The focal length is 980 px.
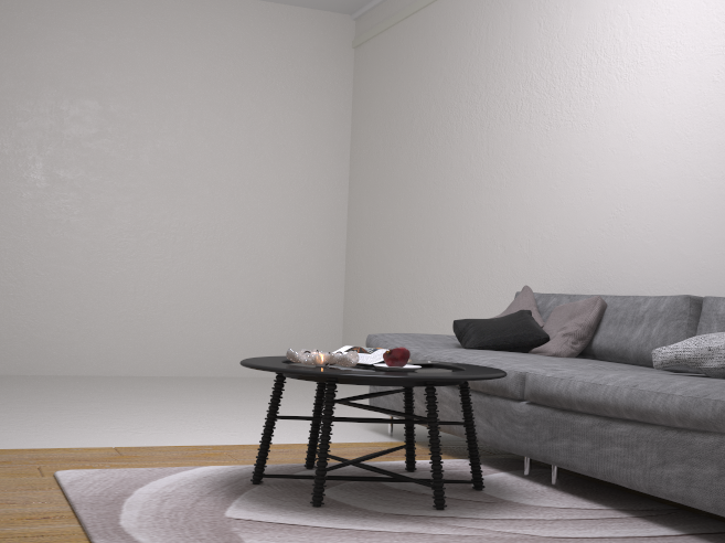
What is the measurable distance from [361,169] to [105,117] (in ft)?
7.09

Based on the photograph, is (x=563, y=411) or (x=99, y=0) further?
(x=99, y=0)

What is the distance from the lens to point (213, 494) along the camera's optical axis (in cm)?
323

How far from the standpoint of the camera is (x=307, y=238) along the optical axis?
27.8 feet

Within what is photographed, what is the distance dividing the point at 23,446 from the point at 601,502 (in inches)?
94.7

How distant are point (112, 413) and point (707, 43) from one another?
11.9ft

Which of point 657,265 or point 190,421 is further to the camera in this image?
point 190,421

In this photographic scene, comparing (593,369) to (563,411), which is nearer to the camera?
(563,411)

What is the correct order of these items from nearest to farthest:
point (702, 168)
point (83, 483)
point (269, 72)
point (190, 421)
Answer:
point (83, 483), point (702, 168), point (190, 421), point (269, 72)

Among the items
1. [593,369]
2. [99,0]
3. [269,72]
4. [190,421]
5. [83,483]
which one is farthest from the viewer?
[269,72]

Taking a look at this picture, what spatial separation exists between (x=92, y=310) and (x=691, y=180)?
4904 millimetres

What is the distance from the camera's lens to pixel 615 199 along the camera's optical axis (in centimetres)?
513

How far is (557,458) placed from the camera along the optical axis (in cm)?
352

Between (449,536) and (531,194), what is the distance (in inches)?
134

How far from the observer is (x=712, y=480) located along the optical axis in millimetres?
2814

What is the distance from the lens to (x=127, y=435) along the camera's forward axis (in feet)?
15.2

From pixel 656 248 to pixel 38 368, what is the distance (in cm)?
491

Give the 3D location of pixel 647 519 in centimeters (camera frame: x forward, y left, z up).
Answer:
(314, -91, -79)

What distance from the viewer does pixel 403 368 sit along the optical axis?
3.32m

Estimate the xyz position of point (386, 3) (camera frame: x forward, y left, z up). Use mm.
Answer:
(8034, -200, 2216)

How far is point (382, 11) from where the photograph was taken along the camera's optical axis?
8.11m

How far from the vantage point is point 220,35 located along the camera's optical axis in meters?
8.18

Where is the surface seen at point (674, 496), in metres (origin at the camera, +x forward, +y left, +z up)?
(2.96, -0.94, -0.67)
